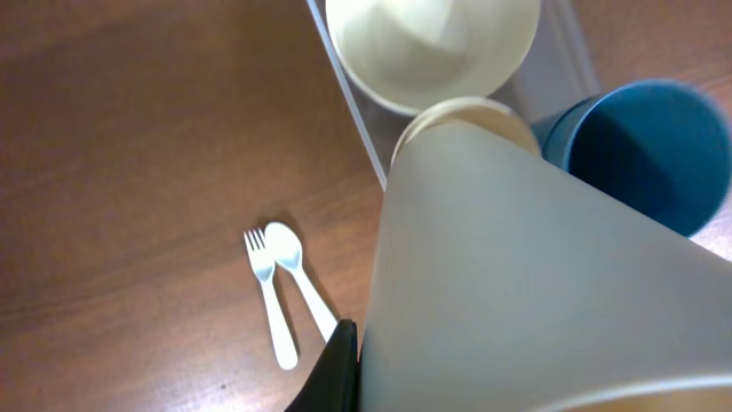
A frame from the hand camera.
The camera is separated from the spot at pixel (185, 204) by 40.1 cm.
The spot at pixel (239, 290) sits 41.1 cm from the camera.
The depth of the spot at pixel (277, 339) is 41.4 cm.
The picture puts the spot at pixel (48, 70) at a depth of 38.6 cm.
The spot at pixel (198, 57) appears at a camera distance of 38.4 cm.
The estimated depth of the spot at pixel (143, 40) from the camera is 38.2 cm.
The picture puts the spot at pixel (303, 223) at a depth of 40.3 cm.
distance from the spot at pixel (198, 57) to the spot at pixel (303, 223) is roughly 20.5 cm
